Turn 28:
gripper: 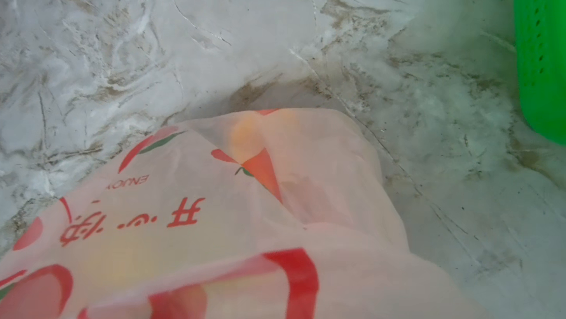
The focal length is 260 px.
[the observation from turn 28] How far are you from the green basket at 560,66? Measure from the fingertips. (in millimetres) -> approx. 162mm
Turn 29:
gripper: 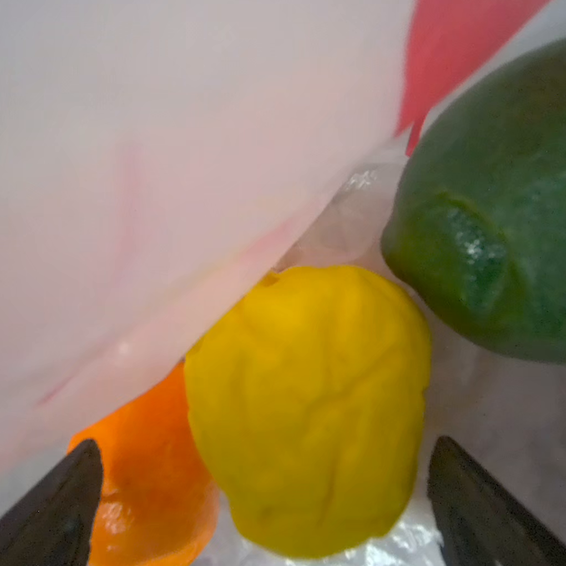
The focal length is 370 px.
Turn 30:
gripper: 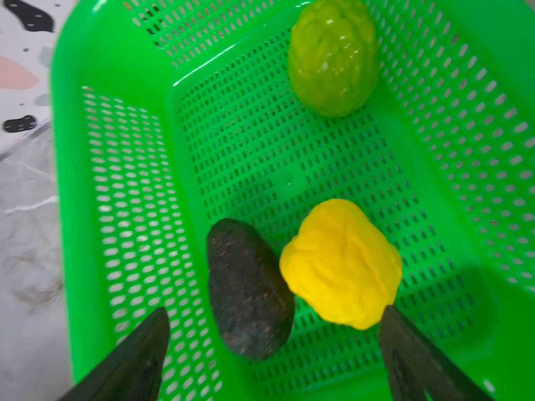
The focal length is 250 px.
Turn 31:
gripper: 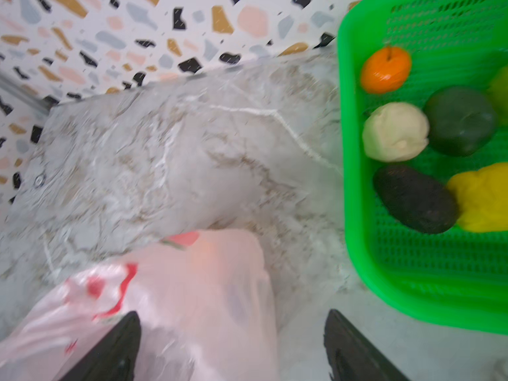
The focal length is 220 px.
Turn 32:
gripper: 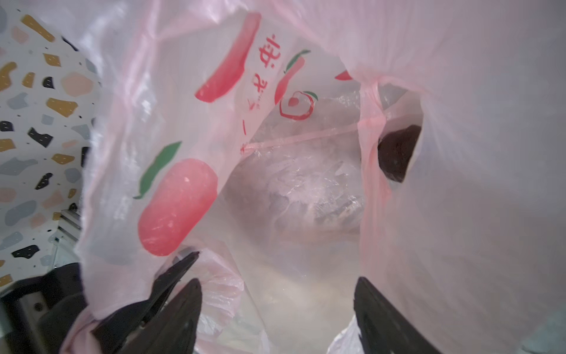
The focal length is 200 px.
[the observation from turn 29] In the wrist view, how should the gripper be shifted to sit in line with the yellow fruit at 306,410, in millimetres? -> 10mm right, 18mm up
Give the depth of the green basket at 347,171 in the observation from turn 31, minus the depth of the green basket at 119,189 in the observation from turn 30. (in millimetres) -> 48mm
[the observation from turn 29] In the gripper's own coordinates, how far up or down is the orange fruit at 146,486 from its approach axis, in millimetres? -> 20mm down
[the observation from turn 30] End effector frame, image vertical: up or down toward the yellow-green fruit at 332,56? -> up
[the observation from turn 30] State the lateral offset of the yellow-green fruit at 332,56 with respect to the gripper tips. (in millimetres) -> 39mm right
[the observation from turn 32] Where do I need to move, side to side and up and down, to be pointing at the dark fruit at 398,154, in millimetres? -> 128mm right, 12mm up
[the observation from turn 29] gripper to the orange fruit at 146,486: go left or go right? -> left
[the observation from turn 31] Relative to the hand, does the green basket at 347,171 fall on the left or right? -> right
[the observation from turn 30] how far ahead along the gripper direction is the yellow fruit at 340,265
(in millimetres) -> approx. 36mm
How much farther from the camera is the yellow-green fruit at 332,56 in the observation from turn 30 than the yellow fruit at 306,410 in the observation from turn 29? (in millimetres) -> 73mm
